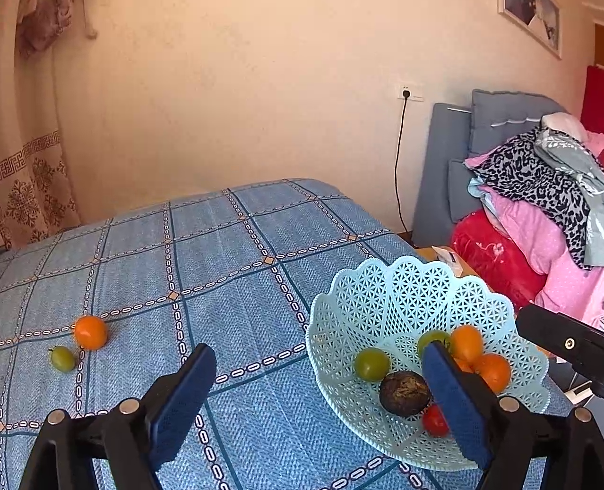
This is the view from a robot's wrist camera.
please estimate depth for pixel 318,332
Measure in inches. A rough figure will do. Spell it out. Answer: Eight inches.
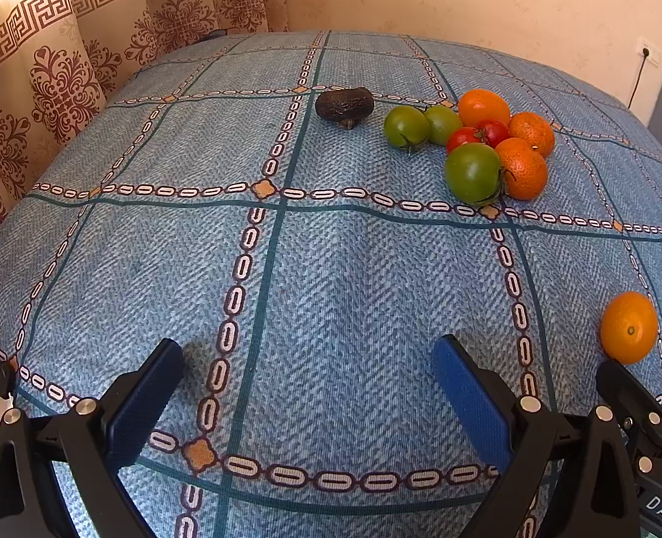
please estimate depth for pixel 244,234
Measure in inches. A rough figure will do. Spell it out. Answer: Six inches.
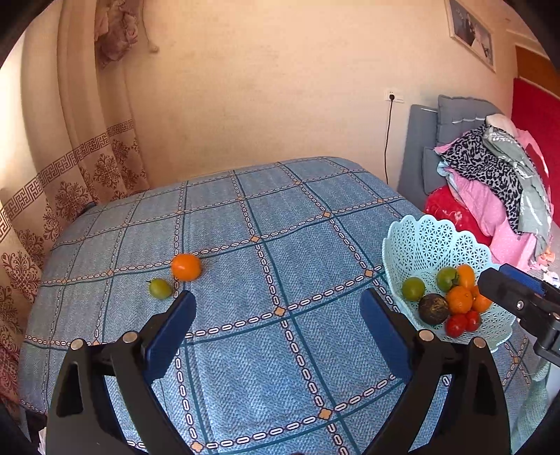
please estimate depth for pixel 194,129
Measure in inches. A rough figure will do. Spell it out. Answer: Thirty-seven inches.
